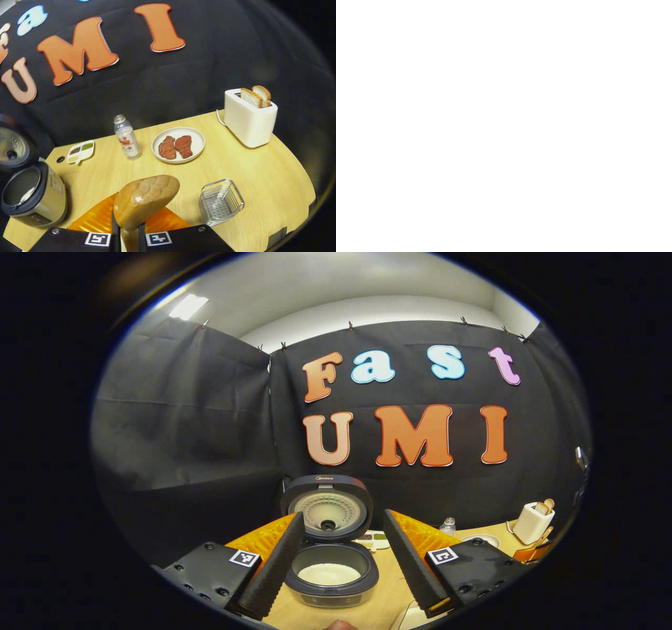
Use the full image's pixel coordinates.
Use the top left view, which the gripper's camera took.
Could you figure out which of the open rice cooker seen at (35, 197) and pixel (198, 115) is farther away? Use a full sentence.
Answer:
Of the open rice cooker seen at (35, 197) and pixel (198, 115), the camera is farther from pixel (198, 115).
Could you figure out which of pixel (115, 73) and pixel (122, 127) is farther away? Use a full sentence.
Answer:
Of pixel (115, 73) and pixel (122, 127), the camera is farther from pixel (115, 73).
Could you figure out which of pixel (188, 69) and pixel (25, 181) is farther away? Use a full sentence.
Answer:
Of pixel (188, 69) and pixel (25, 181), the camera is farther from pixel (188, 69).
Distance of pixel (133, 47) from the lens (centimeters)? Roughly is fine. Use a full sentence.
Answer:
From where the picture was taken, pixel (133, 47) is about 53 centimeters away.
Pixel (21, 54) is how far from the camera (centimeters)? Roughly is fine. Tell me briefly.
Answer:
Looking through the camera, pixel (21, 54) is about 35 centimeters away.
